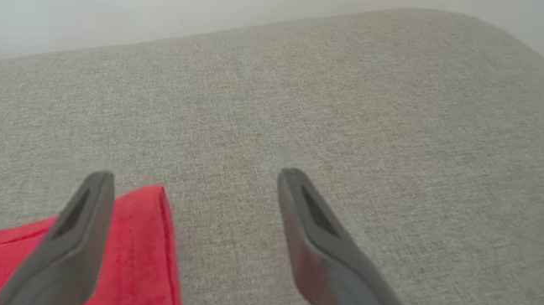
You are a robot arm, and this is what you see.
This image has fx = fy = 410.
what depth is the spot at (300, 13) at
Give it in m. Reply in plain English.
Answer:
The distance from the camera to the spot at (300, 13) is 0.462m.
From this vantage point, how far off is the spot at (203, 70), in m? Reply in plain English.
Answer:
The spot at (203, 70) lies at roughly 0.261m from the camera.
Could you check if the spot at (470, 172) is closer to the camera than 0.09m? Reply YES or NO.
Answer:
NO
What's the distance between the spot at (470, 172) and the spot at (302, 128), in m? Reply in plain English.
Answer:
The distance separating the spot at (470, 172) and the spot at (302, 128) is roughly 0.078m.
